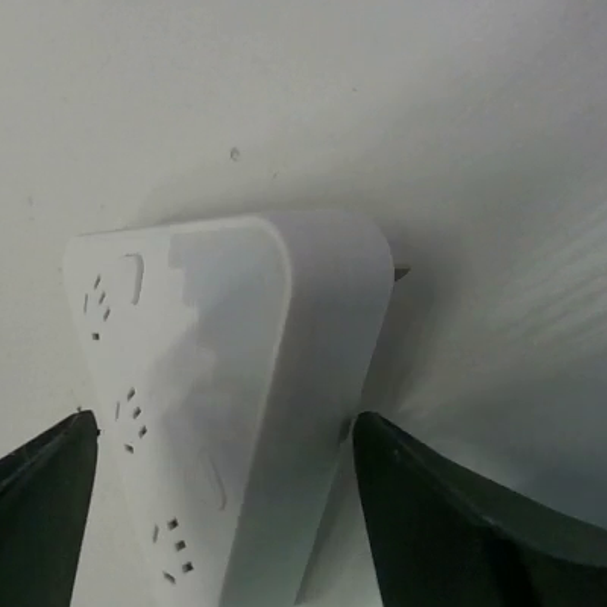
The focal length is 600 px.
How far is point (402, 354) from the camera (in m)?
0.163
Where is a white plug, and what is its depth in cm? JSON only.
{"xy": [229, 330], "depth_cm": 14.7}
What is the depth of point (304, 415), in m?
0.143
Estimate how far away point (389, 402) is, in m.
0.167
